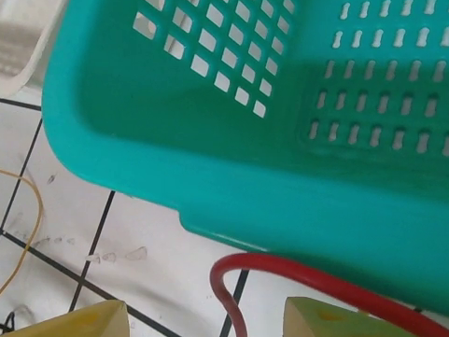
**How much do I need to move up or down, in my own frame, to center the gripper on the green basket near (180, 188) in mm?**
37 mm up

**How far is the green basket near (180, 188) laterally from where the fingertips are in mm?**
6 mm to the left

